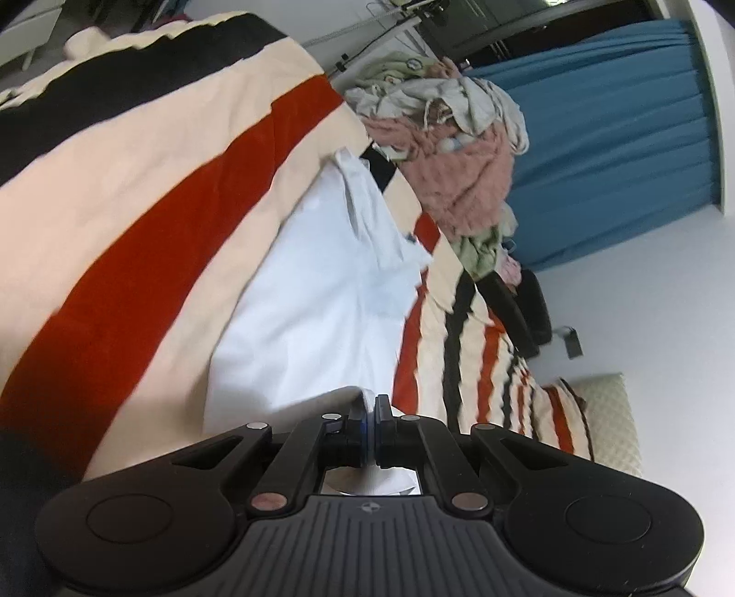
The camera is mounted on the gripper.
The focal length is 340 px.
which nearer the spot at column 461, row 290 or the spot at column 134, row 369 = spot at column 134, row 369
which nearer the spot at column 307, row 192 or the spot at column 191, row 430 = spot at column 191, row 430
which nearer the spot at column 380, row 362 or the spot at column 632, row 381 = spot at column 380, row 362
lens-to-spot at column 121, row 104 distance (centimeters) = 22.4
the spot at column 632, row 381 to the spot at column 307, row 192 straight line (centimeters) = 183.0
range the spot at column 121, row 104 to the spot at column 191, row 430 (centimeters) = 33.2
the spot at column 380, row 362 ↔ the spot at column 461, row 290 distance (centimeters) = 50.4
